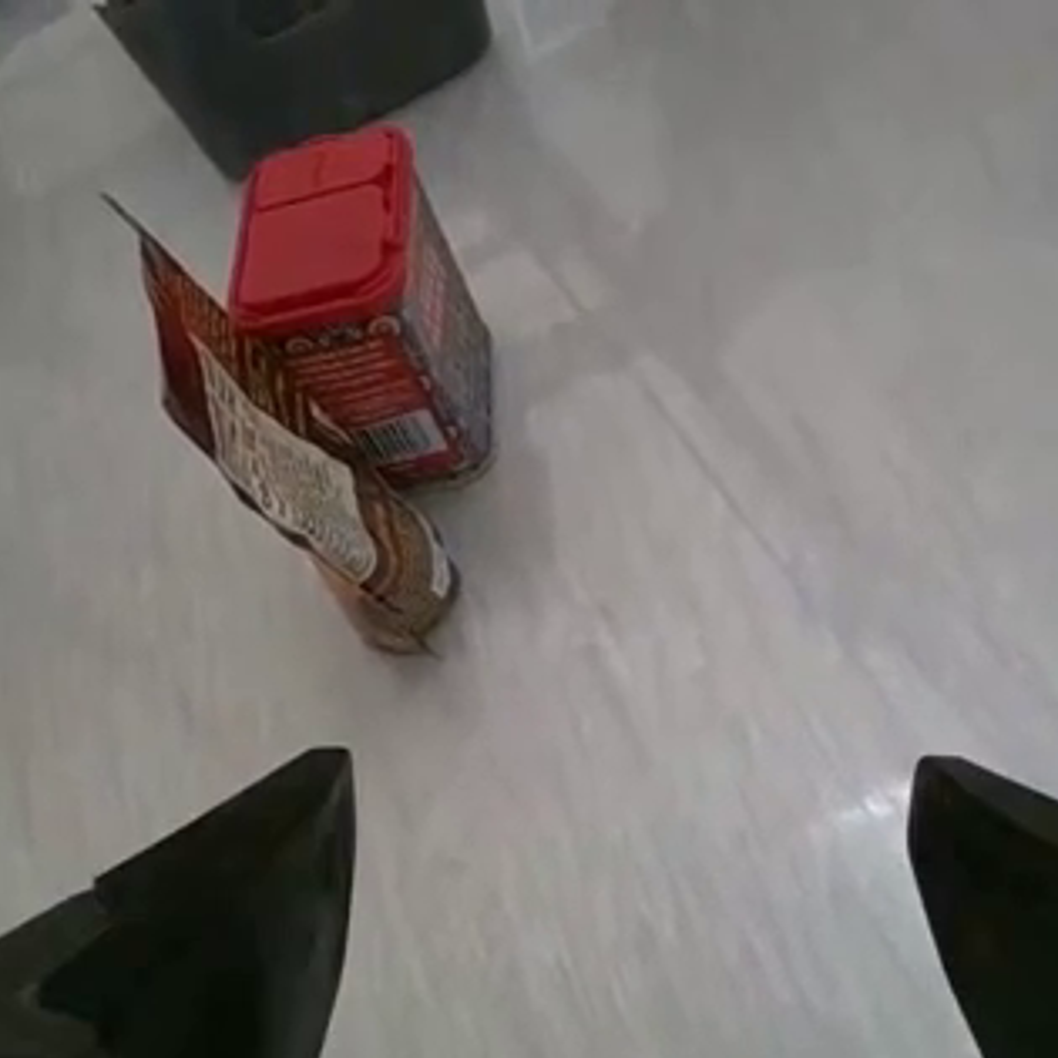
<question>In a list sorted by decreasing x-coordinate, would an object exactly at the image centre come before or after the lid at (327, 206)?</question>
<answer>Before.</answer>
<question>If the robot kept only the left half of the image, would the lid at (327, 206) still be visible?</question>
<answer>Yes.</answer>
